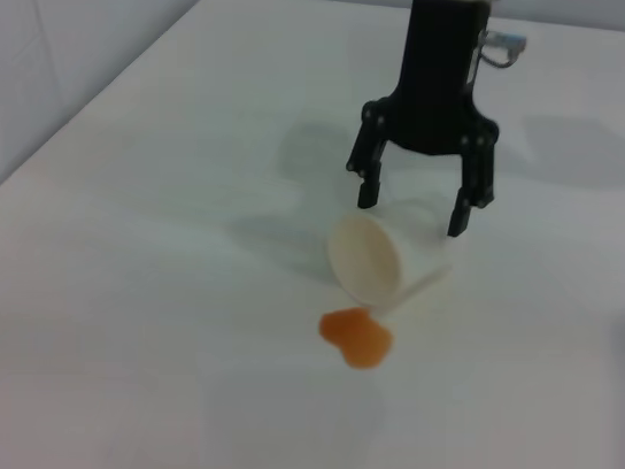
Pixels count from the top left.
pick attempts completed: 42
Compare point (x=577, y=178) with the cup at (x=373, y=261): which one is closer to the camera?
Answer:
cup at (x=373, y=261)
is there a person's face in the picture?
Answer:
no, there's no face in view.
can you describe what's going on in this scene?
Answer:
a black two-fingered gripper reaches in from the top over a pale, nearly empty surface. a white, rounded object lies on its side by the fingers, and a small orange blob-shaped thing sits just in front of it. soft shadows fall across the surface.
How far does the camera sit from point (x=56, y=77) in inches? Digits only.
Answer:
26.2
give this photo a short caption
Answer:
black gripper over a pale tabletop
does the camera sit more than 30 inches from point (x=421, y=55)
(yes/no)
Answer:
no
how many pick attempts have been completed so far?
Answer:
42 pick attempts have been completed.
